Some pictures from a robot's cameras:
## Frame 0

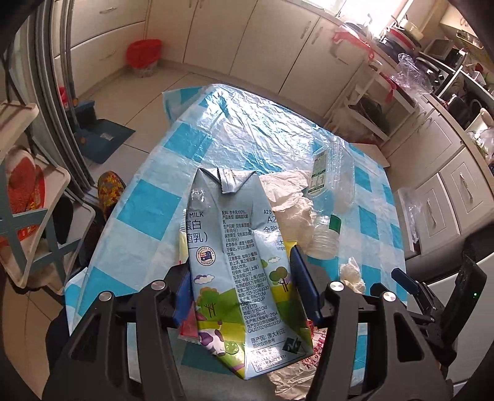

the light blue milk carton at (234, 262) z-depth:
0.10 m
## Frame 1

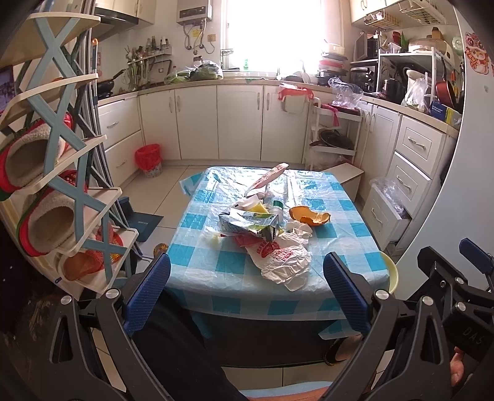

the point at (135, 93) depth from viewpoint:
1.26 m
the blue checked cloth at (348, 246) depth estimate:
0.39 m
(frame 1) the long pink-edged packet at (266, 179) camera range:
0.51 m
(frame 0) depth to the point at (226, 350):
0.07 m
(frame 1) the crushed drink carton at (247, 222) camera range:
0.38 m
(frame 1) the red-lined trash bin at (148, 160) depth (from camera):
1.44 m
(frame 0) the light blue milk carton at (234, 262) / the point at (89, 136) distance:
0.86 m
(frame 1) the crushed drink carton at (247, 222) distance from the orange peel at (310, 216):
0.19 m
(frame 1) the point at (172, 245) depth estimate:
0.39 m
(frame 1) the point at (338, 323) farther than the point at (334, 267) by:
0.30 m
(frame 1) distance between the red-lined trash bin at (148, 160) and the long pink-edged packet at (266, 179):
1.31 m
